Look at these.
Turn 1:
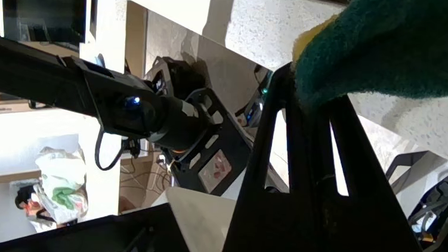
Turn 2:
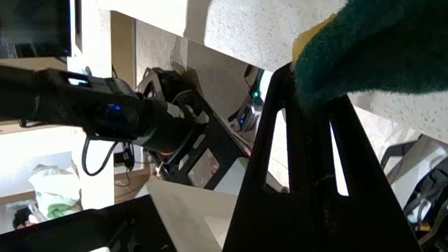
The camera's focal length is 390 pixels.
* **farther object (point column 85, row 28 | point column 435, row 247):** point column 85, row 28
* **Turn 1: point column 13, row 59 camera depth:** 0.50 m
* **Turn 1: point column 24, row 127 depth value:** 3.23 m
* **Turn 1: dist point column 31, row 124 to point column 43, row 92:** 3.01 m
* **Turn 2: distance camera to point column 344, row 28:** 0.09 m
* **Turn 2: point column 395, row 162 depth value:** 1.03 m
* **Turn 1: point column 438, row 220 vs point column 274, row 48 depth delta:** 0.46 m
